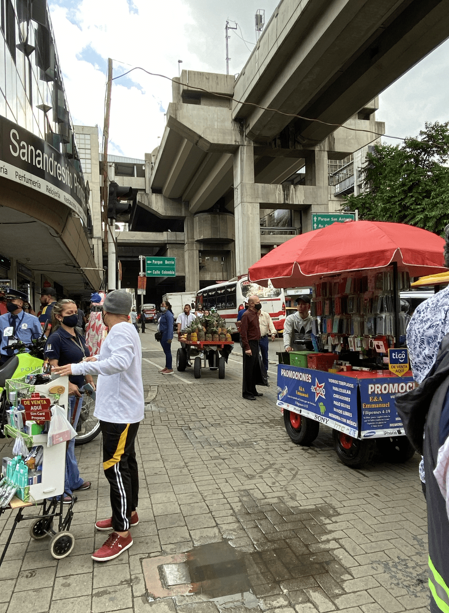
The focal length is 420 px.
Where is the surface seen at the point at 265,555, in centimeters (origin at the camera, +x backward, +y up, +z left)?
(-299, -181, -30)

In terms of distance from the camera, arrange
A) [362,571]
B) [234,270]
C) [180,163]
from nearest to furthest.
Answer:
[362,571] → [180,163] → [234,270]

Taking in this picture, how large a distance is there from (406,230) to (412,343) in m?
3.48

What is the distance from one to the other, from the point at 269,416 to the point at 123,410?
4.42m

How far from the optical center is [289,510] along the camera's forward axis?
3.67 metres

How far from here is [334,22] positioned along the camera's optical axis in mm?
16253

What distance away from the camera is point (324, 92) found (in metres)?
22.9

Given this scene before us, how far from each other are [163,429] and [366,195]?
16.0 metres

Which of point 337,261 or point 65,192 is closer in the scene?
point 337,261

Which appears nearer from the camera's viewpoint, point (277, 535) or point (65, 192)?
point (277, 535)

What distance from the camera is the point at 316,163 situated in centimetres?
2781

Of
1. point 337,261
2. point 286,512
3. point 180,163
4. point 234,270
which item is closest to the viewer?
point 286,512

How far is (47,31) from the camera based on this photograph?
11.6 metres

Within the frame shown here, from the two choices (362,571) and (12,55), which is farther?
(12,55)

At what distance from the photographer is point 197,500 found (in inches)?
152

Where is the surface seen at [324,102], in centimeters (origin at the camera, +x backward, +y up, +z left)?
(-2341, 1122, -548)

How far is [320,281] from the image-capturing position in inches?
247

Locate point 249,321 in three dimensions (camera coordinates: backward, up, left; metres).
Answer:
(-8.41, -0.30, -0.50)

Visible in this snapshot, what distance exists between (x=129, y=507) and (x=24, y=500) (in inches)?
28.4

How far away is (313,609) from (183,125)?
25.7m

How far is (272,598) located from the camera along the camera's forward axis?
2525 mm

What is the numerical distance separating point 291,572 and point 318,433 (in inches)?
121

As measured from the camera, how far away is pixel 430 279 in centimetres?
1027
